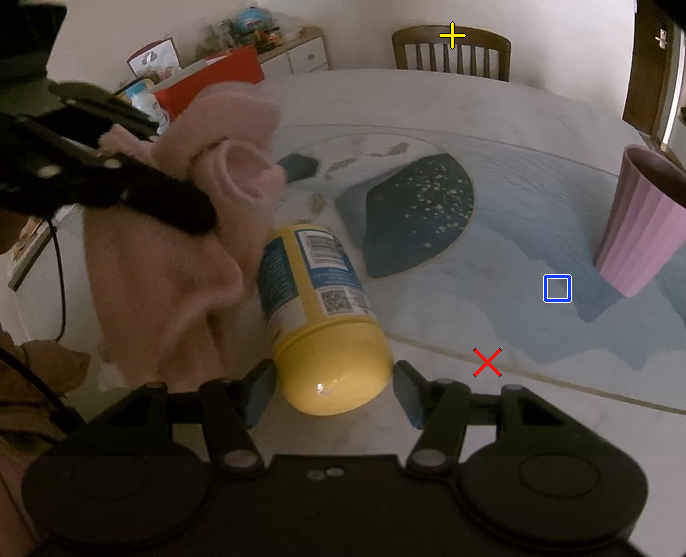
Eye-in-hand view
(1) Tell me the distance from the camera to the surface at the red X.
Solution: 185 millimeters
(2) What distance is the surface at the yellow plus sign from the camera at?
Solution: 842 millimeters
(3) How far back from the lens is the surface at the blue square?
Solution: 203 millimeters
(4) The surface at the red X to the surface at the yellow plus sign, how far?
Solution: 1241 millimeters
